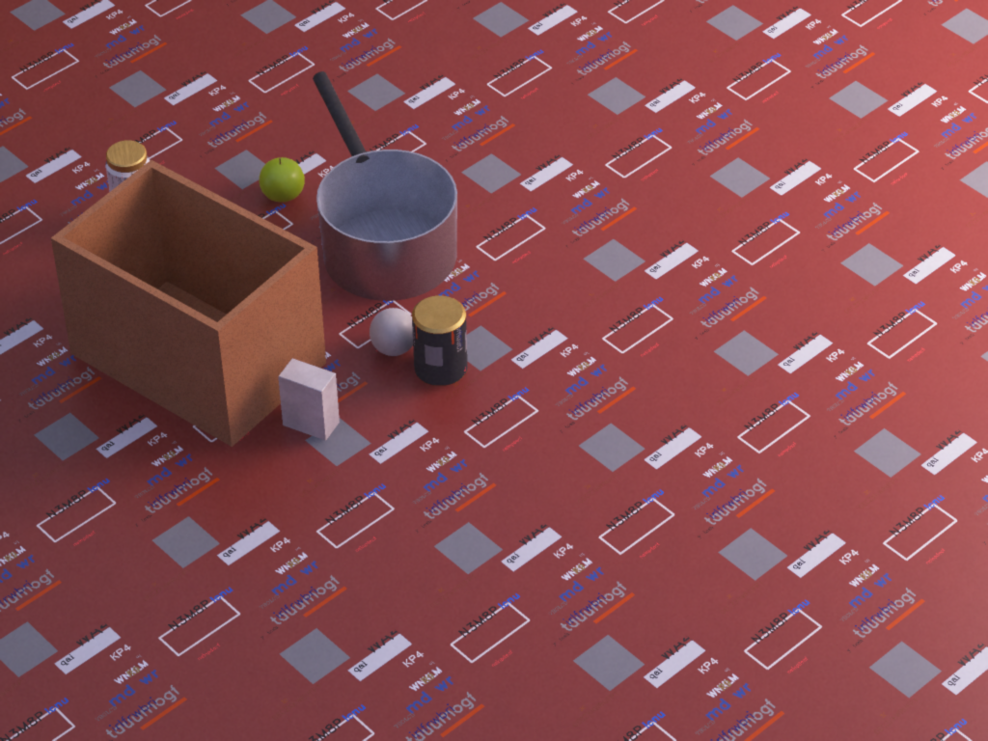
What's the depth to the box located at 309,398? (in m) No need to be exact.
3.7
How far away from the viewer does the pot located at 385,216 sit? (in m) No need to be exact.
4.1
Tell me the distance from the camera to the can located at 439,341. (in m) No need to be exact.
3.8
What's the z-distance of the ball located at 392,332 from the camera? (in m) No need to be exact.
3.8
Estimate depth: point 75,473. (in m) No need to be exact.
3.7
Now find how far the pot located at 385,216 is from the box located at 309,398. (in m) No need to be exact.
0.5
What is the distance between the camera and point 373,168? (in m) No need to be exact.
4.0
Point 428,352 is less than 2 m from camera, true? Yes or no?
No
